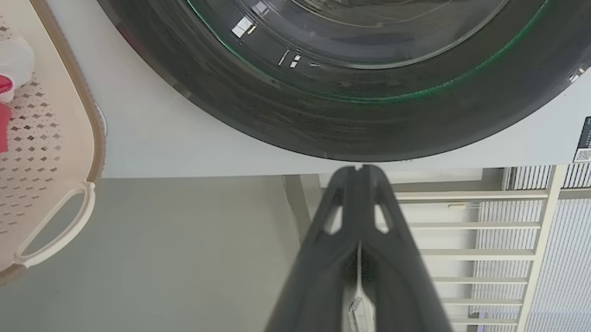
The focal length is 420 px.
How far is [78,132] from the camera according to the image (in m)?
0.54

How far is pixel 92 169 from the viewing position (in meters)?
0.54

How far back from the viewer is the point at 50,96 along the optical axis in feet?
1.69

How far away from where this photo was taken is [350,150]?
0.46 metres

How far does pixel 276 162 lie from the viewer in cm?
51.2

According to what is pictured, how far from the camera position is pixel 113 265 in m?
0.81

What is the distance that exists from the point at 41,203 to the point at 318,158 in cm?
32.0

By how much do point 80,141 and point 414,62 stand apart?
1.332ft

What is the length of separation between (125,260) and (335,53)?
612 millimetres

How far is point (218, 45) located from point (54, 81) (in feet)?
0.66

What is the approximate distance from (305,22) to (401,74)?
0.391ft

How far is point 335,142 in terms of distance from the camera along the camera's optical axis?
1.518 ft

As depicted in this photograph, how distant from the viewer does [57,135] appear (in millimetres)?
537

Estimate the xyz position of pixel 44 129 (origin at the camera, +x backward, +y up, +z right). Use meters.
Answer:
(-0.534, 0.045, -0.294)

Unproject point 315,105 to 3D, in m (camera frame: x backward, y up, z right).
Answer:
(-0.466, 0.068, 0.023)

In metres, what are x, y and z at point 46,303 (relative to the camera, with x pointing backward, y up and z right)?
(-0.670, -0.198, -0.358)

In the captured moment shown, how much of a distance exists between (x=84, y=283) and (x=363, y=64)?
588 mm

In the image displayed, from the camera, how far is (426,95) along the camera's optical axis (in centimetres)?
43.3
